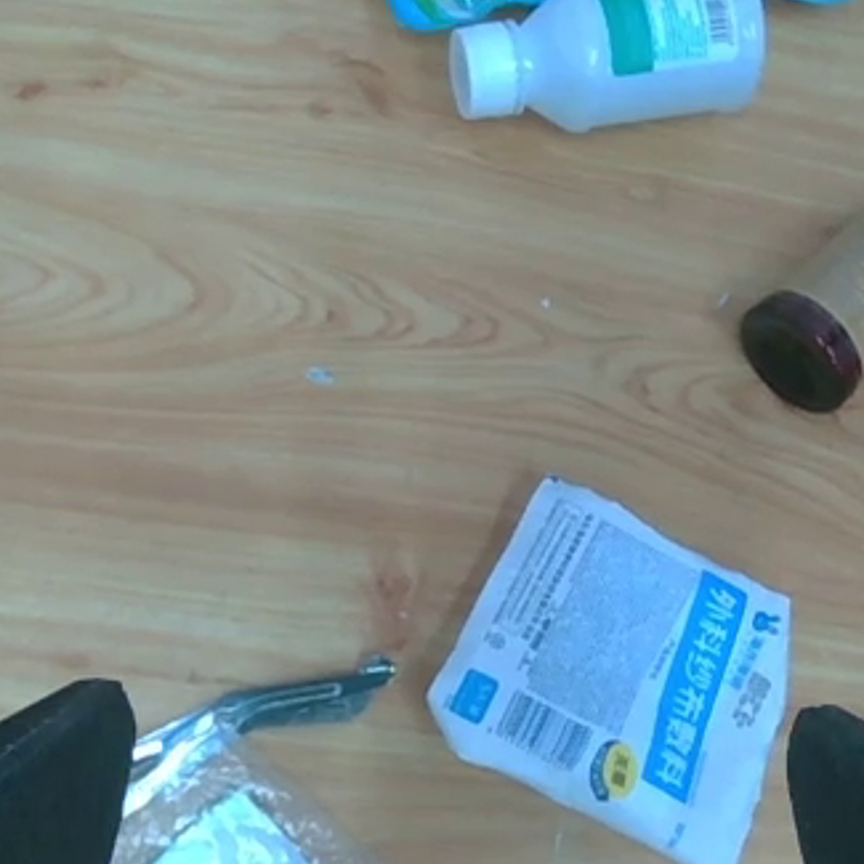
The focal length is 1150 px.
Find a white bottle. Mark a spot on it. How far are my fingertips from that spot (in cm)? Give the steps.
Where the fingertips would meet: pixel (453, 721), depth ≈ 14.9 cm
White bottle: pixel (639, 49), depth ≈ 36.8 cm
Ahead = object depth - fingertip depth = 36.8 - 14.9 = 21.9 cm
Right of the fingertips ≈ 5.9 cm
Down from the fingertips ≈ -18.9 cm
Total distance = sqrt(ahead^2 + right^2 + down^2) = sqrt(21.9^2 + 5.9^2 + (-18.9)^2) = 29.5 cm
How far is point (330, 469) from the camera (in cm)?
38.2
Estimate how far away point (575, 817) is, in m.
0.380
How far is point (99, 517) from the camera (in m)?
0.370
